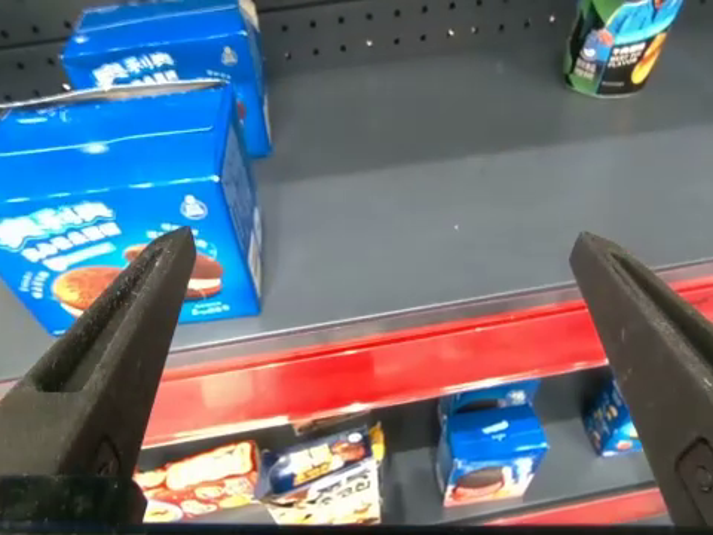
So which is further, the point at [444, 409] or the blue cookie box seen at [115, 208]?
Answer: The point at [444, 409].
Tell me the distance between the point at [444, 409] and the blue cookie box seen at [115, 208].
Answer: 44.3 centimetres.
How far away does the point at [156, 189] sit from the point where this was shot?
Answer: 18.9 centimetres.
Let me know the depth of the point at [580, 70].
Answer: 37.2 centimetres.
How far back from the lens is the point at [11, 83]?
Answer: 39.9 centimetres.
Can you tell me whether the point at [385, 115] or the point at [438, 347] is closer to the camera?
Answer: The point at [438, 347].
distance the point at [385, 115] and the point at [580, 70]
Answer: 15.0 centimetres.
